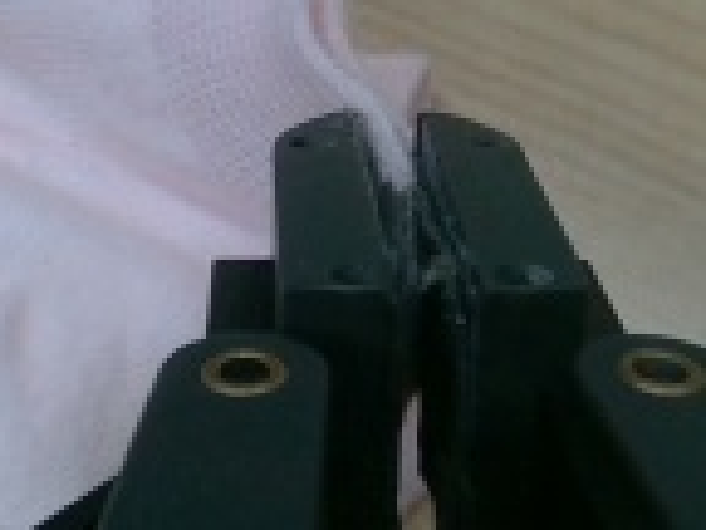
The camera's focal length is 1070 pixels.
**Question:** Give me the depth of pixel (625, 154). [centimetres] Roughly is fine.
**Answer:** 16 cm

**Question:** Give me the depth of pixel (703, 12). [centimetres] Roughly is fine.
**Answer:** 17 cm

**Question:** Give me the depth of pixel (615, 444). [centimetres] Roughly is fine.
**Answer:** 7 cm

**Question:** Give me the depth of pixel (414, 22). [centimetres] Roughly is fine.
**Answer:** 18 cm

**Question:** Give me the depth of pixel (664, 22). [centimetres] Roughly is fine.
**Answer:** 17 cm

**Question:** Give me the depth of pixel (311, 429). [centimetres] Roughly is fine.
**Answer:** 7 cm

